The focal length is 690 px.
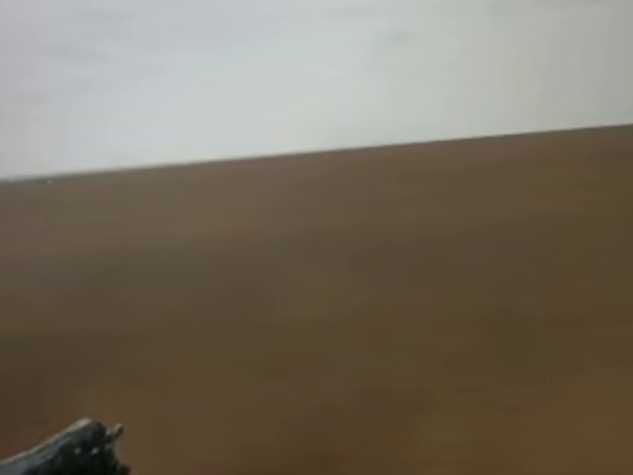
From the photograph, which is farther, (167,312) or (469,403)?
(167,312)

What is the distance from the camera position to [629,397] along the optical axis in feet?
1.030

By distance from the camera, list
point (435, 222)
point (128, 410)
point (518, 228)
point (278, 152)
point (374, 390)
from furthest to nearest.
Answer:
point (278, 152)
point (435, 222)
point (518, 228)
point (128, 410)
point (374, 390)

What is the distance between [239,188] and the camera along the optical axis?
0.630 m

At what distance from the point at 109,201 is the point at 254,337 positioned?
0.287 meters

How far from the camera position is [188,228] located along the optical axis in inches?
22.88

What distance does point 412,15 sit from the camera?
572mm

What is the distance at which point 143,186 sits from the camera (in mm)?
675

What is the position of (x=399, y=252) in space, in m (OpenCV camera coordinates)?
(0.058, 0.010, 0.477)

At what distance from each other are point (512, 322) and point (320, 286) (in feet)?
0.443

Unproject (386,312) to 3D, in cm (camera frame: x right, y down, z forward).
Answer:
(4.4, 4.5, 42.2)

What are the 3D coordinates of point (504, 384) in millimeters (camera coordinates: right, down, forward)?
(95, 75, 343)

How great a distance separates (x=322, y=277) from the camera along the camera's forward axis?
0.471m

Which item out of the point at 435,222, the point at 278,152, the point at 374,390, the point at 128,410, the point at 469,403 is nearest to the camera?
the point at 469,403

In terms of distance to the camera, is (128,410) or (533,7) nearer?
(128,410)

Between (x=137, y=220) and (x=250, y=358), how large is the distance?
245mm

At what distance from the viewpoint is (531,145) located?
0.578 m

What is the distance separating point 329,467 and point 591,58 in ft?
1.344

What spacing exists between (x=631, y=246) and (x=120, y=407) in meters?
0.317

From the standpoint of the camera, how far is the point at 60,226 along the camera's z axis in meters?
0.638

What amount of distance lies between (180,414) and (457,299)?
0.167m

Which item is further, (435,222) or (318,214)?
(318,214)

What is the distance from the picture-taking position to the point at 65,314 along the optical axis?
1.670 ft
